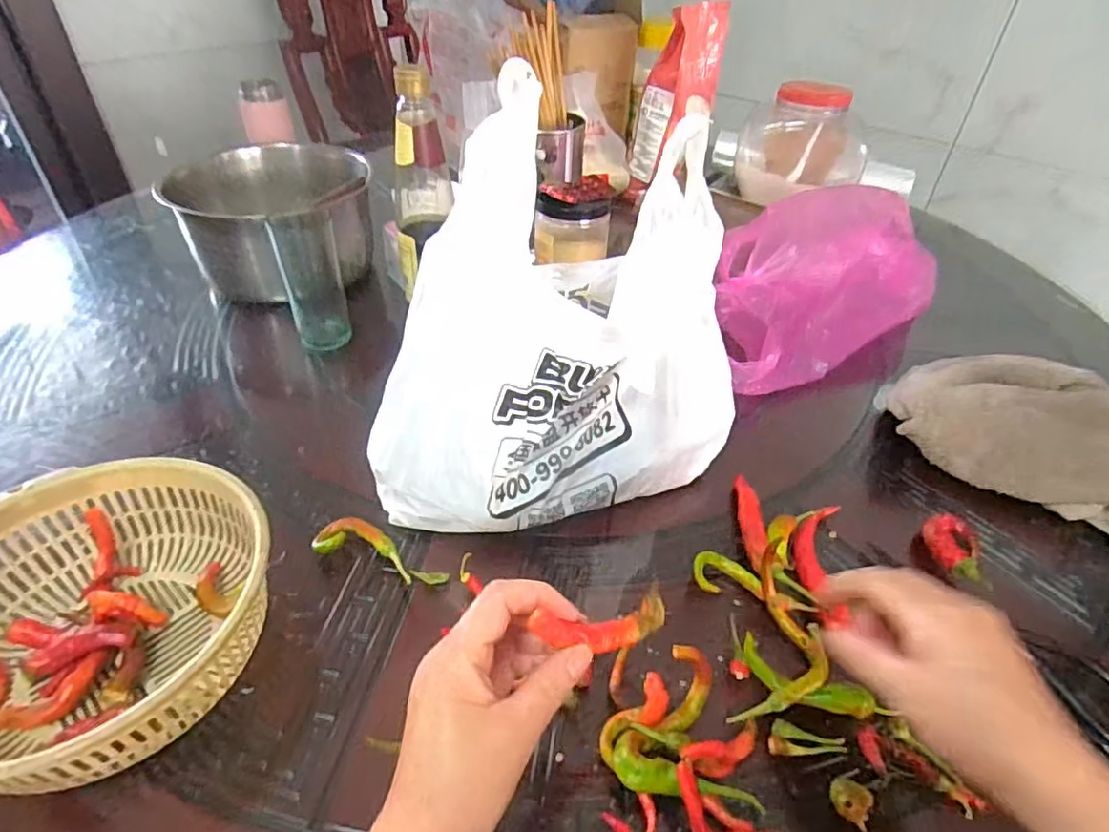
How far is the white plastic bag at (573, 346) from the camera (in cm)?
43.1
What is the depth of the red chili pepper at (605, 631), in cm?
29.6
